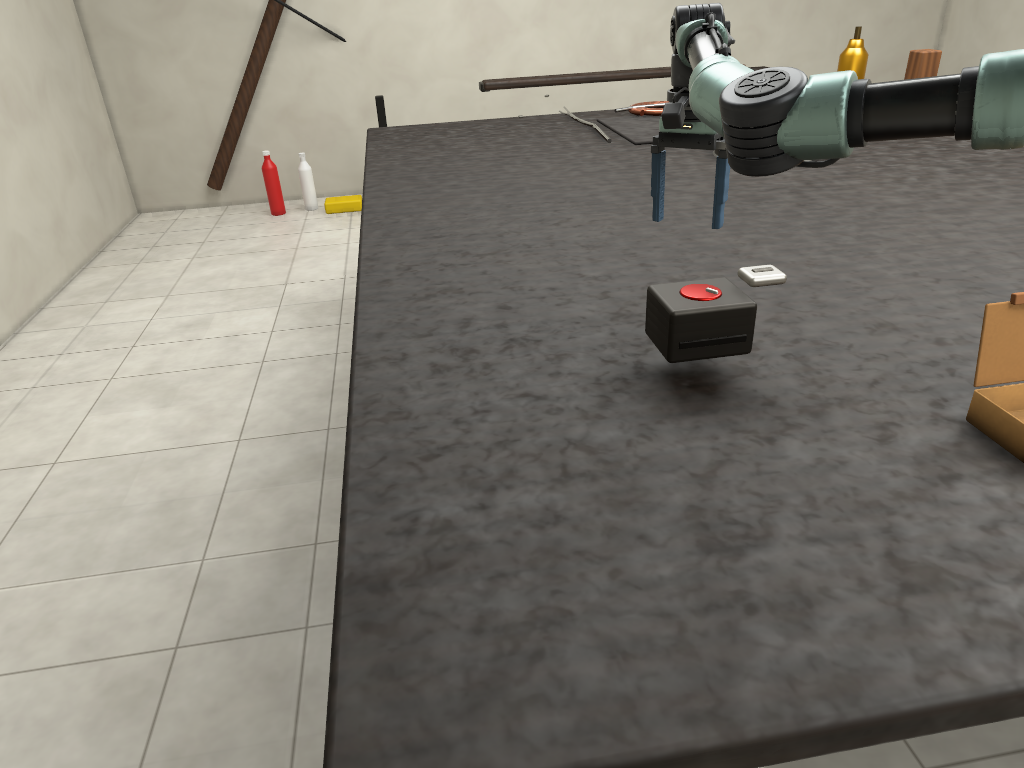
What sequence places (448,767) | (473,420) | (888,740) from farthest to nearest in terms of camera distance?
(473,420), (888,740), (448,767)

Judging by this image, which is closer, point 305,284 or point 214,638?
point 214,638

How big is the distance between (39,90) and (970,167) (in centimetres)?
442.3

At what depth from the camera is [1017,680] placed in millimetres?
665

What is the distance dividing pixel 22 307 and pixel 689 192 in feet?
10.475

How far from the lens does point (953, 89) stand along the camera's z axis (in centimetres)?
59.8

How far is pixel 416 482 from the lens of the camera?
3.183 feet

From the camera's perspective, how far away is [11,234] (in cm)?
347.5

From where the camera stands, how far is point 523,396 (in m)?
1.155

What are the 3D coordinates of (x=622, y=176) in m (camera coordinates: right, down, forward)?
(0.361, -0.677, 2.362)

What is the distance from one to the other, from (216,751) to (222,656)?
0.250 meters

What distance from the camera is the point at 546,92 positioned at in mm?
5207

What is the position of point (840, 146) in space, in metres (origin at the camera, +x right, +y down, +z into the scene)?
(0.296, -0.214, 0.652)

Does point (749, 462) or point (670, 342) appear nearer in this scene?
point (749, 462)

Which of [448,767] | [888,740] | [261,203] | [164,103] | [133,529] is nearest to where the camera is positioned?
[448,767]

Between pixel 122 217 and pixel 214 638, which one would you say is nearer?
pixel 214 638

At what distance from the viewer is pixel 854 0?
524.6cm

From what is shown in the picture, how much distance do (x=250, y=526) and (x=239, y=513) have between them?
80 mm

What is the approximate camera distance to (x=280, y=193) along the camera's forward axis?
4883mm

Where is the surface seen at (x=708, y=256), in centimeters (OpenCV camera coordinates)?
(45.4, -29.5, 167.3)

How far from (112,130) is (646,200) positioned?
4306 millimetres

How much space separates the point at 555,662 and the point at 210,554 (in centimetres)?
156.5

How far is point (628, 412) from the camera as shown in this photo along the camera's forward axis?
1.099 meters
